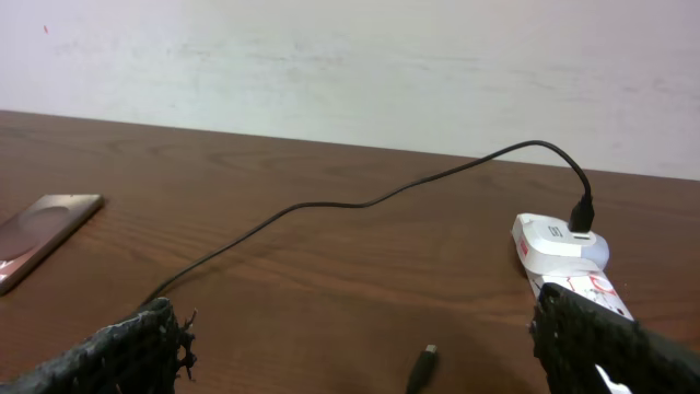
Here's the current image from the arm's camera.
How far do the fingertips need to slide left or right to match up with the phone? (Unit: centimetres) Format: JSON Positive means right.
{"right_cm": -33.8}

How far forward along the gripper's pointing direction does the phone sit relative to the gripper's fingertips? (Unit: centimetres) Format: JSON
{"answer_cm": 25.8}

